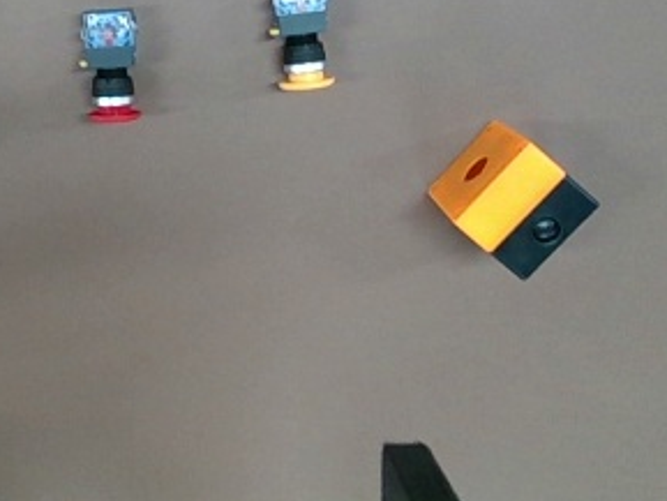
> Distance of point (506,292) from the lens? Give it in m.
0.716 m.
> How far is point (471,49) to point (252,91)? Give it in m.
0.158 m.
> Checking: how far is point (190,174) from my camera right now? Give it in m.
0.647 m.
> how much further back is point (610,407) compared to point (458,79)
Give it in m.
0.113 m.
